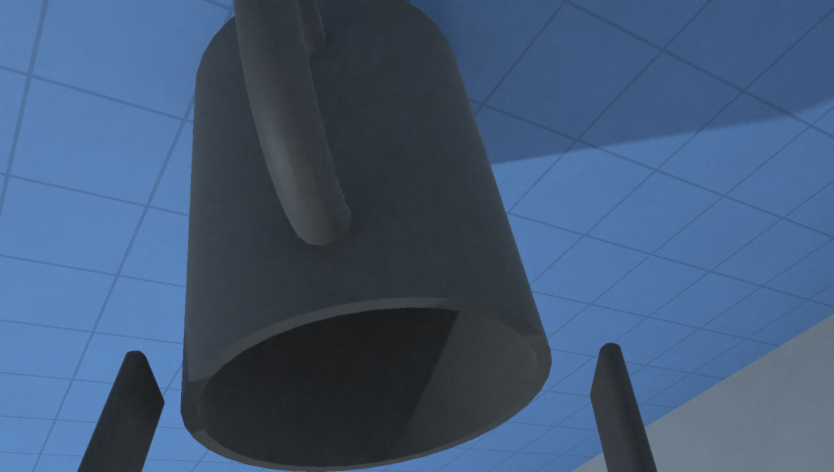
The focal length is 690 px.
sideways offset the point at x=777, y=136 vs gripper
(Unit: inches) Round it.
right 5
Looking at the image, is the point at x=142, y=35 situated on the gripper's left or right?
left
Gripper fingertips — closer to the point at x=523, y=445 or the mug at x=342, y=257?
mug at x=342, y=257
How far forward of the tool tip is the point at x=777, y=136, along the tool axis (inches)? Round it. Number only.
5
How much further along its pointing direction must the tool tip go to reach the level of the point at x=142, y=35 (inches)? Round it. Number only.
3
